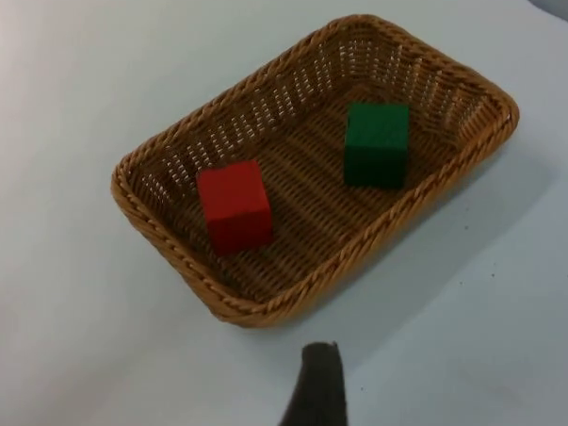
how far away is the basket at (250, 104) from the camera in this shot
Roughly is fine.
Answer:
20 inches.
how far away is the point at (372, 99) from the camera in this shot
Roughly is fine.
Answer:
22 inches.
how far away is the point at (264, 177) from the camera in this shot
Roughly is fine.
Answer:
20 inches.
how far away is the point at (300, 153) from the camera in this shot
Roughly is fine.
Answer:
20 inches.
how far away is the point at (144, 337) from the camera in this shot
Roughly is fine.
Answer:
17 inches.
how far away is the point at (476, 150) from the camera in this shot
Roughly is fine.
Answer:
17 inches.
